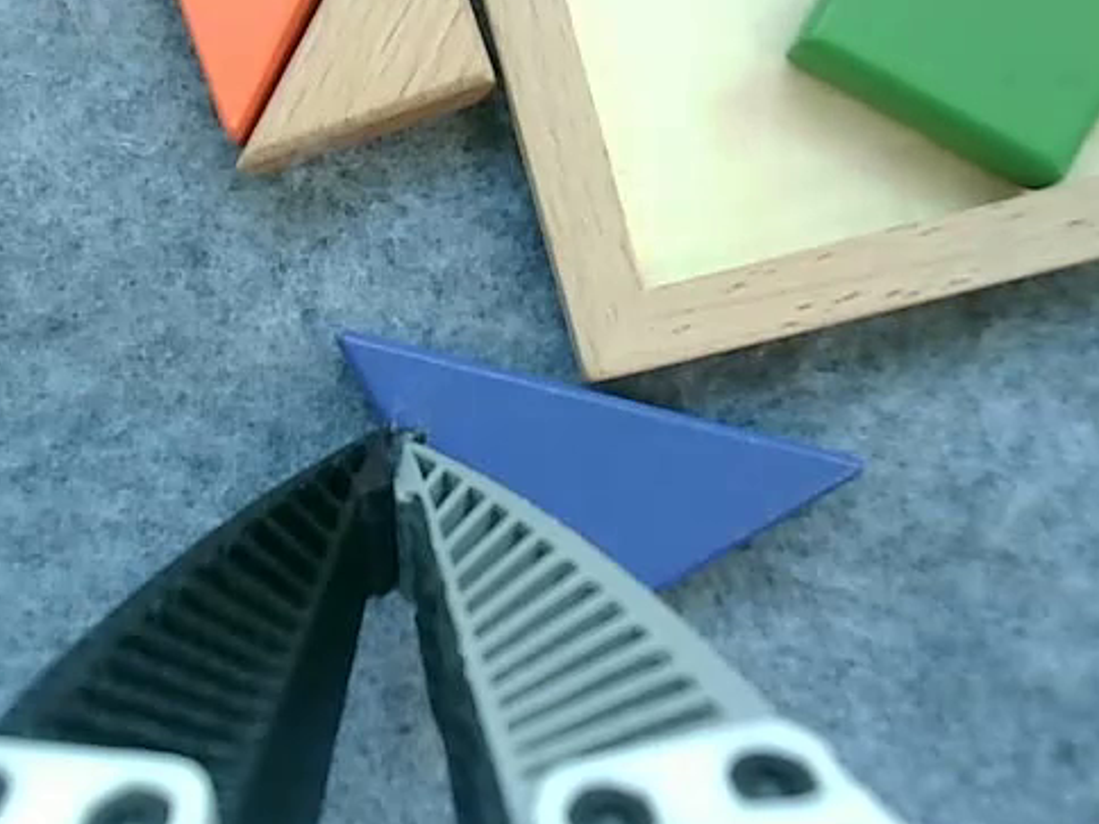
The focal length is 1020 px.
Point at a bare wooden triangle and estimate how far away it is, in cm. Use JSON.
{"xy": [393, 53], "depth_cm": 12.7}
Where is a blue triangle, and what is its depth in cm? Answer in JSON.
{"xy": [666, 489], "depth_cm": 12.0}
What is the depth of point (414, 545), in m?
0.111
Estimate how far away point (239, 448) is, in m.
0.133
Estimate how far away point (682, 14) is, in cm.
13.2
